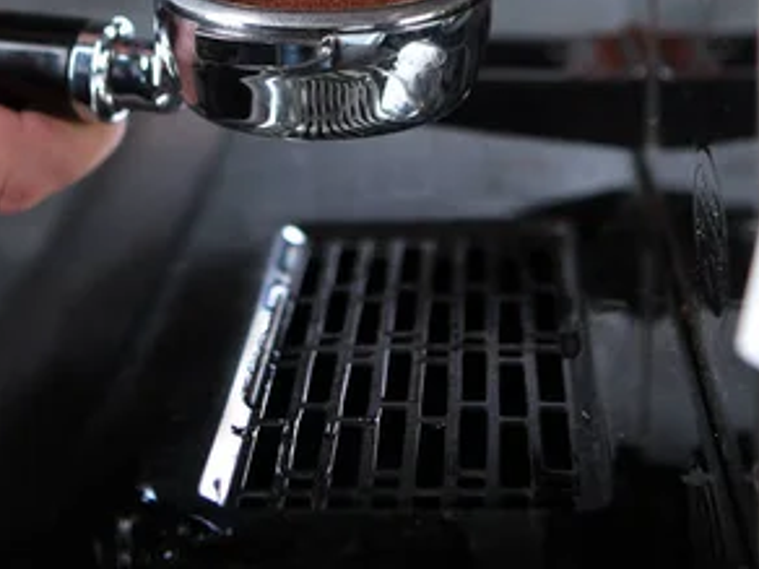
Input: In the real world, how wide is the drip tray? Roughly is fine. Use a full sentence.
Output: The drip tray measures 9 centimeters across.
